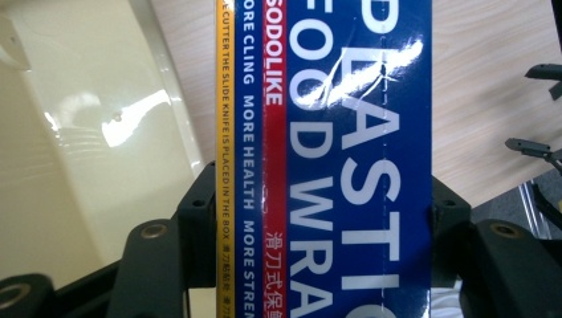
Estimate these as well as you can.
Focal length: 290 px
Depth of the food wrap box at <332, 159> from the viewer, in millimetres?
I'd say 73mm.

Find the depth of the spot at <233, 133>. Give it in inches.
About 2.8in from the camera.

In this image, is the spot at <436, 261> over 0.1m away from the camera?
no

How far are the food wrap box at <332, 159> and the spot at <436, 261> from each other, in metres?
Around 0.040m, point to point.

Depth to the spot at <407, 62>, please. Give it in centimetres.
Somewhere near 7.4cm.

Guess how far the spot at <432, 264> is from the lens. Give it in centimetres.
Somewhere near 7.6cm.

